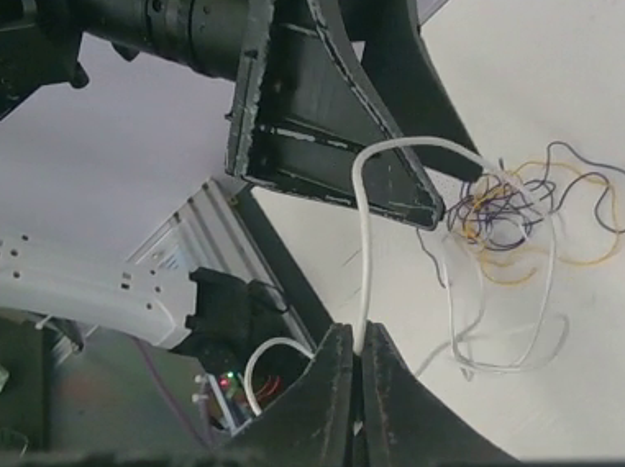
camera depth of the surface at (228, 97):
0.86 meters.
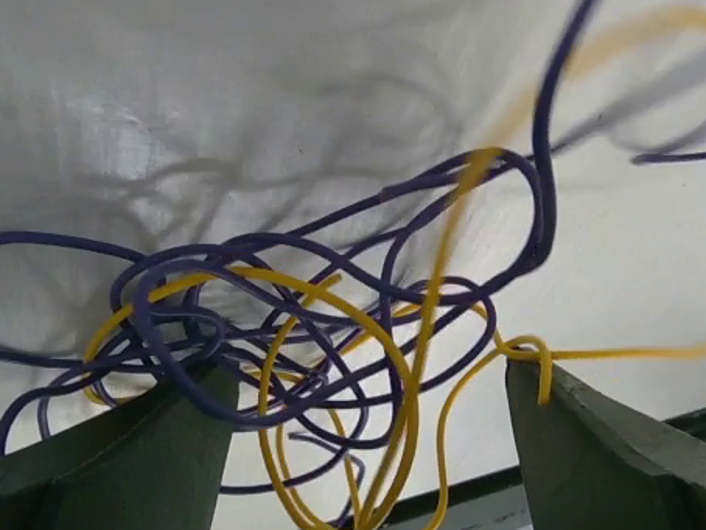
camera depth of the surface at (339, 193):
0.12 meters.
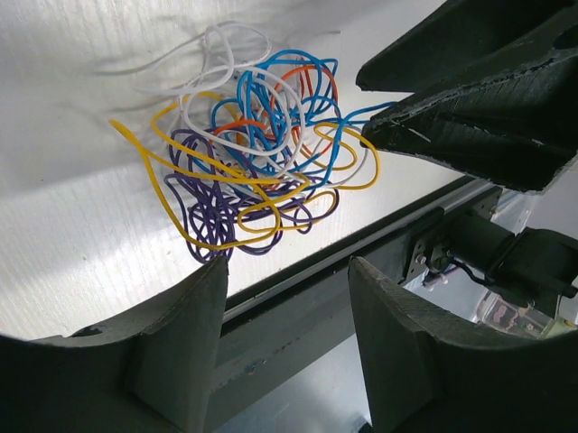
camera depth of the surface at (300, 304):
0.33 meters.
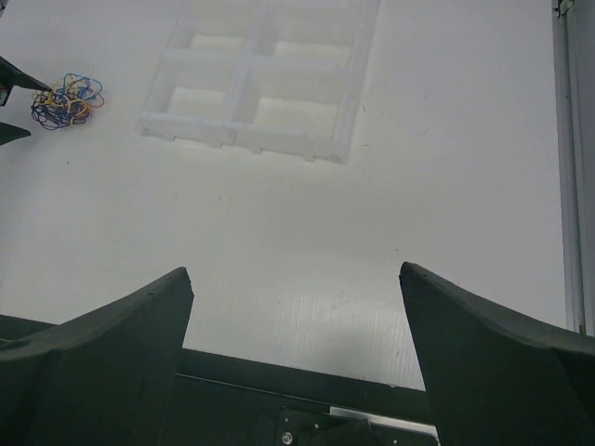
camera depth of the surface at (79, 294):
0.57 meters.
